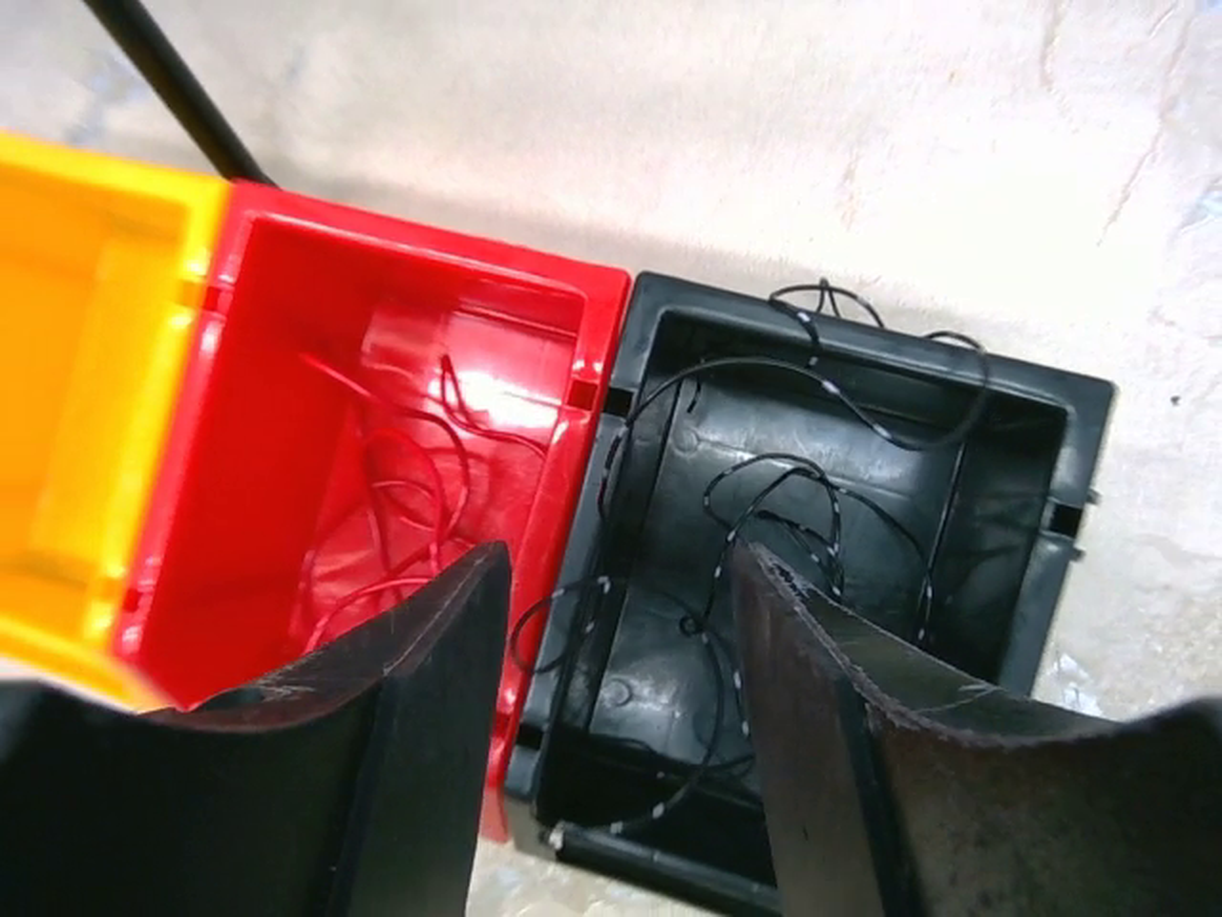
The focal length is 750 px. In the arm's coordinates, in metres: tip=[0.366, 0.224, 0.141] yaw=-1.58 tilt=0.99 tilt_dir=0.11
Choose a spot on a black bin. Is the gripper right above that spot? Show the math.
Black bin: pixel (634, 705)
Spot straight below the gripper: (680, 554)
Error right in the image: about -0.017 m
Error up in the image: about -0.054 m
Image right, in the arm's axes = (cos(yaw), sin(yaw)) = (cos(-1.58), sin(-1.58)) = (-0.009, -1.000)
Image up, in the arm's axes = (-sin(yaw), cos(yaw)) = (1.000, -0.009)
Move = error right * image right + error up * image up = -0.017 * (-0.009, -1.000) + (-0.054) * (1.000, -0.009) = (-0.054, 0.017) m
Target = tip + move = (0.366, 0.224) + (-0.054, 0.017) = (0.312, 0.241) m
Distance to move = sqrt((-0.054)^2 + 0.017^2) = 0.057 m
Lined up (within 0.02 m)? 0.057 >= 0.02, so no
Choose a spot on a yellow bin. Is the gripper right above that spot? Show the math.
Yellow bin: pixel (107, 239)
Spot straight below the gripper: (680, 554)
Error right in the image: about -0.226 m
Error up in the image: about 0.123 m
Image right, in the arm's axes = (cos(yaw), sin(yaw)) = (cos(-1.58), sin(-1.58)) = (-0.009, -1.000)
Image up, in the arm's axes = (-sin(yaw), cos(yaw)) = (1.000, -0.009)
Move = error right * image right + error up * image up = -0.226 * (-0.009, -1.000) + 0.123 * (1.000, -0.009) = (0.125, 0.225) m
Target = tip + move = (0.366, 0.224) + (0.125, 0.225) = (0.491, 0.449) m
Distance to move = sqrt(0.125^2 + 0.225^2) = 0.257 m
Lined up (within 0.02 m)? 0.257 >= 0.02, so no
